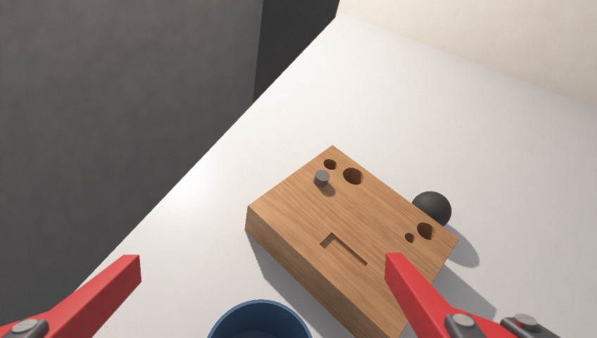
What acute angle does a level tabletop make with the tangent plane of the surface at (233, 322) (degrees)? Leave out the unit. 88
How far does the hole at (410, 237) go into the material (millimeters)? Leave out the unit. 11
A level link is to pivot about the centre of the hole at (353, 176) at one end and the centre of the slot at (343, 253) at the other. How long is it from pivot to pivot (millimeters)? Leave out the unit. 125
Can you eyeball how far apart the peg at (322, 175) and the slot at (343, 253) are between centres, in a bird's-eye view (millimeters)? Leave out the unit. 106
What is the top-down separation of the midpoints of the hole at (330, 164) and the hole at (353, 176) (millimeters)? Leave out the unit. 37
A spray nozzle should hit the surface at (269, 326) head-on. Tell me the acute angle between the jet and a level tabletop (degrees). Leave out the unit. 6
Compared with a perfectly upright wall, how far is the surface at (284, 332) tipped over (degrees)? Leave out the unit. 4
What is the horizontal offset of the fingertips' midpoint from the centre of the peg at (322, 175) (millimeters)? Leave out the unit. 243
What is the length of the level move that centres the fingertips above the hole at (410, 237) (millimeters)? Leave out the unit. 250
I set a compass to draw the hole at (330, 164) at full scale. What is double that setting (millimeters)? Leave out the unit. 20
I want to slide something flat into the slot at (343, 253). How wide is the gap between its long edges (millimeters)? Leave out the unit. 24
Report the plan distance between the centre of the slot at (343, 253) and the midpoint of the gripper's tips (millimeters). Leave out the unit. 164
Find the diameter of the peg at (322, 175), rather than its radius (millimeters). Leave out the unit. 20
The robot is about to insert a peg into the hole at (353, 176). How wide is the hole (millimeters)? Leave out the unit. 31
